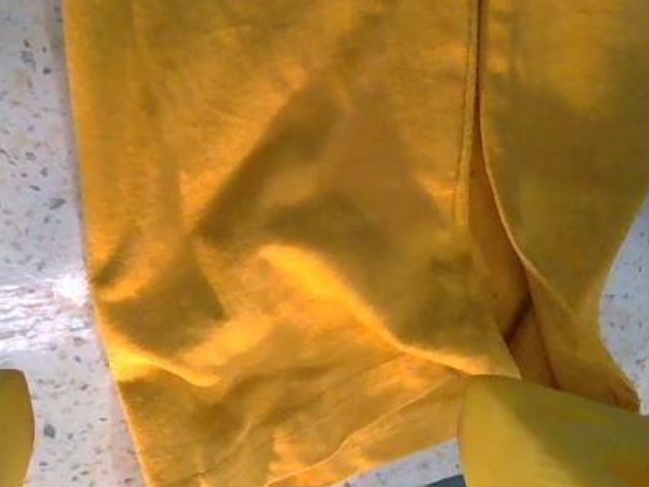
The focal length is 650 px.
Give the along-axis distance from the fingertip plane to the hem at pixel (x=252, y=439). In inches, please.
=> 3.1
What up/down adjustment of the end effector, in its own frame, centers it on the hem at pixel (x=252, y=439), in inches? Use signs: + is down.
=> +3.9
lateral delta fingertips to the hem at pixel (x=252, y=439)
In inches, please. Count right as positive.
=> +0.1
